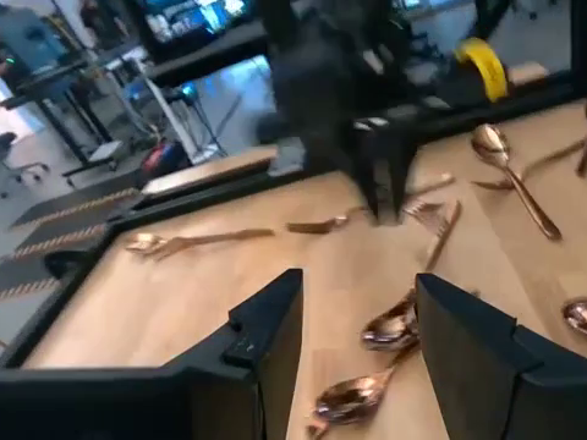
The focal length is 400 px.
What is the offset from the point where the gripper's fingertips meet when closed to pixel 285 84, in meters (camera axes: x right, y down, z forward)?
(-0.025, -0.095, 0.115)

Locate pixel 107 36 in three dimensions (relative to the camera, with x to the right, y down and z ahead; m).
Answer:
(-1.726, -1.718, 3.871)

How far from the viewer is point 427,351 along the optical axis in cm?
9.7

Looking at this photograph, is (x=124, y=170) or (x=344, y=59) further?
(x=124, y=170)

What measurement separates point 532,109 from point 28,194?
500.0cm

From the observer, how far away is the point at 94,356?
0.446m

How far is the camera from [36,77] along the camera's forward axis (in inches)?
145.32

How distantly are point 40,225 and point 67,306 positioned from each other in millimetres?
3443

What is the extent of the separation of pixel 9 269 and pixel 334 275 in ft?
10.977

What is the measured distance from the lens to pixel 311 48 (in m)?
0.210

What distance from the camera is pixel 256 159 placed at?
0.669 meters

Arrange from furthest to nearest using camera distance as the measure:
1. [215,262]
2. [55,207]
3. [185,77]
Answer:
[55,207]
[185,77]
[215,262]

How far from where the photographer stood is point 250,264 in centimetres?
46.7

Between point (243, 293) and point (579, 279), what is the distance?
0.310m

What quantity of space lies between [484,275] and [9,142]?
5674mm

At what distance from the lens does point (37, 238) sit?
3.273m

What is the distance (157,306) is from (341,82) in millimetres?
364

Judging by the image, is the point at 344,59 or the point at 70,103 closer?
the point at 344,59

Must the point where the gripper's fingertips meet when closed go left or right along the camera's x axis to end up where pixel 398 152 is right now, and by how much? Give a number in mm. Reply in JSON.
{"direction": "right", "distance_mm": 49}

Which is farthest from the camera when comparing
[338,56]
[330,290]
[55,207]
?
[55,207]

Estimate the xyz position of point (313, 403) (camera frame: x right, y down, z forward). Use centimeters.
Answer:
(1.5, 13.7, 29.2)

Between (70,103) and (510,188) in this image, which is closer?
(510,188)

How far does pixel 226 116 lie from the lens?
3.545m

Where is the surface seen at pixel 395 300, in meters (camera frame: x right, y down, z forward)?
(0.090, 0.070, 0.339)

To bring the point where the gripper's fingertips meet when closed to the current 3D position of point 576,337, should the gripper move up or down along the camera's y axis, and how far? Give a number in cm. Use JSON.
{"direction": "down", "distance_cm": 6.0}

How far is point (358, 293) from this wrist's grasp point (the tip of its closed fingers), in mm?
262

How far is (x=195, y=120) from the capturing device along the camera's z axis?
3.357 m
